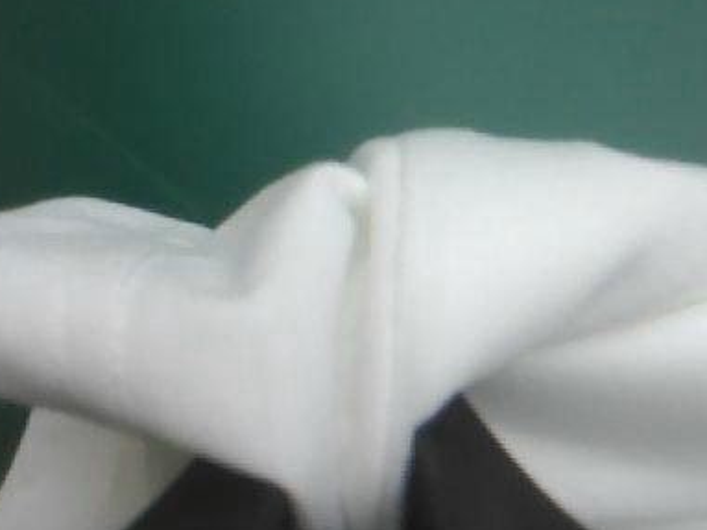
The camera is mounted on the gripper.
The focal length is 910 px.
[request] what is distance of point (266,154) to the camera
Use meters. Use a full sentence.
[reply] Relative to the camera, point (266,154) sits at a depth of 0.180 m.
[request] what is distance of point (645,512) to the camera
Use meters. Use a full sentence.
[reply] Relative to the camera, point (645,512) sits at a depth of 0.152 m.
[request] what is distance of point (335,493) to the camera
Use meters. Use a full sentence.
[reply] Relative to the camera, point (335,493) sits at a depth of 0.090 m.
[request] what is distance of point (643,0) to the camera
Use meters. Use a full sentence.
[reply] Relative to the camera, point (643,0) sits at a depth of 0.177 m.
